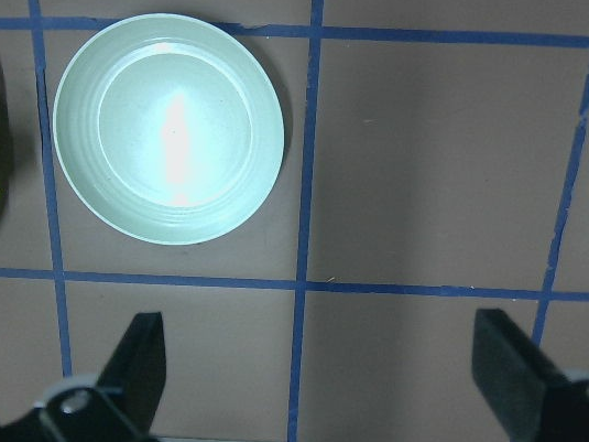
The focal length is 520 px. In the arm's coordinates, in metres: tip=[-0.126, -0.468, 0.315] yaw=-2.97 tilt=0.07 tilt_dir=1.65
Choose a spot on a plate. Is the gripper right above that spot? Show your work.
Plate: pixel (167, 125)
Spot straight below the gripper: (303, 144)
Error right in the image ≈ -0.118 m
Error up in the image ≈ 0.020 m
Image right, in the arm's axes = (cos(yaw), sin(yaw)) = (cos(-2.97), sin(-2.97)) = (-0.985, -0.171)
Image up, in the arm's axes = (-sin(yaw), cos(yaw)) = (0.171, -0.985)
Move = error right * image right + error up * image up = -0.118 * (-0.985, -0.171) + 0.020 * (0.171, -0.985) = (0.120, 0.000) m
New position = tip + move = (-0.126, -0.468) + (0.120, 0.000) = (-0.006, -0.468) m
Distance to move = sqrt(0.120^2 + 0.000^2) = 0.120 m
Lined up (within 0.02 m)? 0.120 >= 0.02, so no
